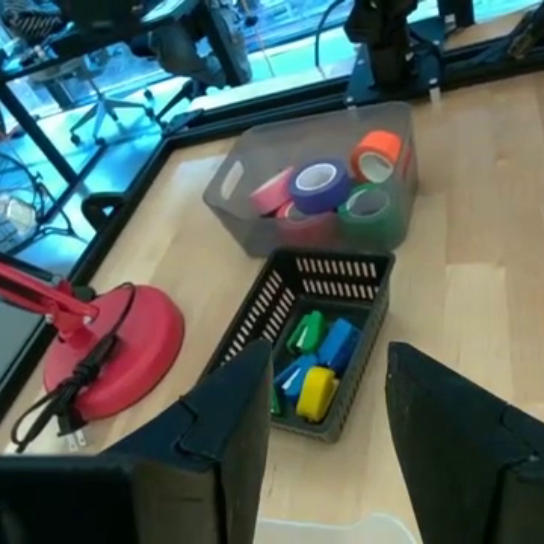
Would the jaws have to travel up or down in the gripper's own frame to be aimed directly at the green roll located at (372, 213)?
down
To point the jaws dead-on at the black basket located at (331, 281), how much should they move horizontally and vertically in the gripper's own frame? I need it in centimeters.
right: 3.3 cm, down: 9.5 cm
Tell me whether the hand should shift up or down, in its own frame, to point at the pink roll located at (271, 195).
down
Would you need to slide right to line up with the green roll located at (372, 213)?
yes
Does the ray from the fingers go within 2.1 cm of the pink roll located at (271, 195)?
no
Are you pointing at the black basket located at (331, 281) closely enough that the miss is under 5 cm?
no
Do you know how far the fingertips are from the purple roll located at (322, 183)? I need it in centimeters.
39.6 cm
